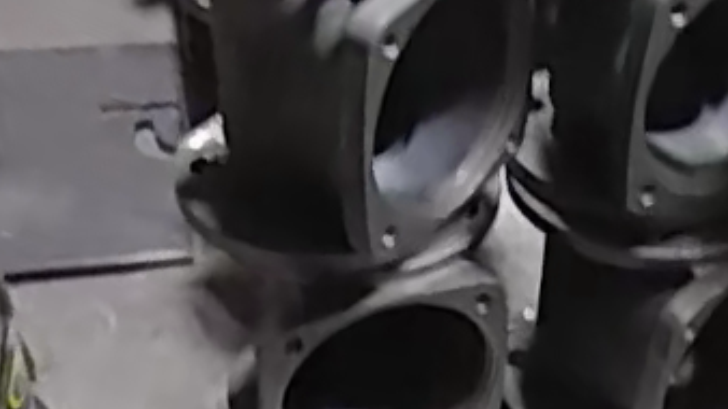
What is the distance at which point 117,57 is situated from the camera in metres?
1.225

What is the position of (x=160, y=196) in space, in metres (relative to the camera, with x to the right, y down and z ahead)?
(-0.174, -0.006, 1.102)

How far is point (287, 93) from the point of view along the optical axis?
2.159ft

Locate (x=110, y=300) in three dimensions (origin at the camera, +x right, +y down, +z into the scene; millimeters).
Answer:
(-194, 75, 990)

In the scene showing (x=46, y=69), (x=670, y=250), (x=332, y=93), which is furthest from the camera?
(x=46, y=69)

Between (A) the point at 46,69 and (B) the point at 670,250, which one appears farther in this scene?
(A) the point at 46,69

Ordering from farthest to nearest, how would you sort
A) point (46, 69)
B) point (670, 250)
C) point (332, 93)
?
point (46, 69) → point (670, 250) → point (332, 93)

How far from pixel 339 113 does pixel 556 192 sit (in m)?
0.166

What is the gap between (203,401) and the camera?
895mm

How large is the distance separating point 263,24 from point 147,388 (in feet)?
1.271

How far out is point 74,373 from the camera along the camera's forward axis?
3.137ft

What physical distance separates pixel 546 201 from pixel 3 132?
0.640m

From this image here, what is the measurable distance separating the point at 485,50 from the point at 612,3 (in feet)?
0.245

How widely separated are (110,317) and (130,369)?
0.174 ft

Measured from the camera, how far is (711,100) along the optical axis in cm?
75.8

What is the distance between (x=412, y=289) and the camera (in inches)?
28.16

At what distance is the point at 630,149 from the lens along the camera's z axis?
657mm

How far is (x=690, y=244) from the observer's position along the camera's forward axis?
0.704m

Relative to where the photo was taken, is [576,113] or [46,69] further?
[46,69]

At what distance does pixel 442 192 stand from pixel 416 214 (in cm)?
2.0

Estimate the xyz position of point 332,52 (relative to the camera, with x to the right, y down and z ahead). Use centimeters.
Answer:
(-1.4, -7.3, 60.1)

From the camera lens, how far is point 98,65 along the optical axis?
1212 millimetres

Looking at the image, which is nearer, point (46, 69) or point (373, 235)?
point (373, 235)
